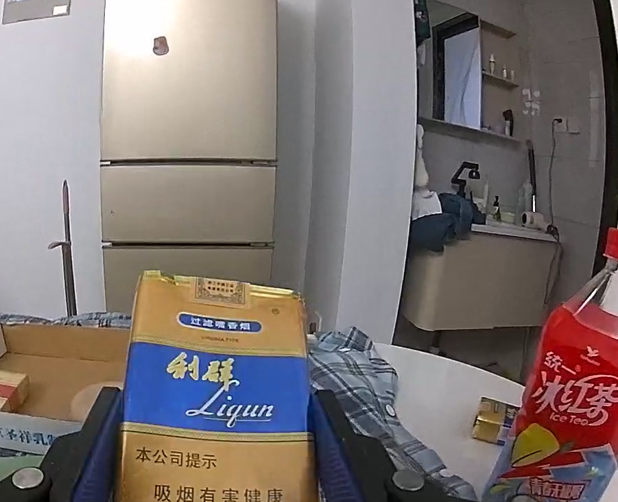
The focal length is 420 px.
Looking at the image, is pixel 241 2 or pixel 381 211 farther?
pixel 381 211

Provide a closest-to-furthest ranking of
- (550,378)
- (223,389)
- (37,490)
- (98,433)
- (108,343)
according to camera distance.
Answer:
(37,490) < (98,433) < (223,389) < (550,378) < (108,343)

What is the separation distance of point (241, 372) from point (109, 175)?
1178mm

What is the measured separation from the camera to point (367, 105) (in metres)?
1.347

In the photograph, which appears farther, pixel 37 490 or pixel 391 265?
pixel 391 265

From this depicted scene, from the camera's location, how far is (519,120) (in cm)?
197.9

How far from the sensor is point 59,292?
159.6cm

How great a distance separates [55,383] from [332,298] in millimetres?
1220

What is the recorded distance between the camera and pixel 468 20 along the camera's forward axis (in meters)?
1.812

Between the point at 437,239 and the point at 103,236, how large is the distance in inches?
43.53

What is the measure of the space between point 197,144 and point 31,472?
118.7 centimetres

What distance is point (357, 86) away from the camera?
1326mm

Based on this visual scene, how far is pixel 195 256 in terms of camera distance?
1.226 metres

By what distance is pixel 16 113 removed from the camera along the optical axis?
55.29 inches

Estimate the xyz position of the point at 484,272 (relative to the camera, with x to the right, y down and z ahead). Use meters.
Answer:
(0.694, 0.069, 1.553)

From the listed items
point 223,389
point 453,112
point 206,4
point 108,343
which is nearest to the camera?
point 223,389

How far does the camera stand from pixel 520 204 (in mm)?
1948

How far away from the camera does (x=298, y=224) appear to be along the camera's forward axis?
72.05 inches

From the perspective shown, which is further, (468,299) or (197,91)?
(468,299)

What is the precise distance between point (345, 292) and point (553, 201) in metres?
1.272

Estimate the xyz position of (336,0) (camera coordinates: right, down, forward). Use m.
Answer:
(0.154, -0.946, 1.404)

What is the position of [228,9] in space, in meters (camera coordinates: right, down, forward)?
(-0.199, -0.731, 1.104)

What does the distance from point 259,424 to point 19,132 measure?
73.25 inches
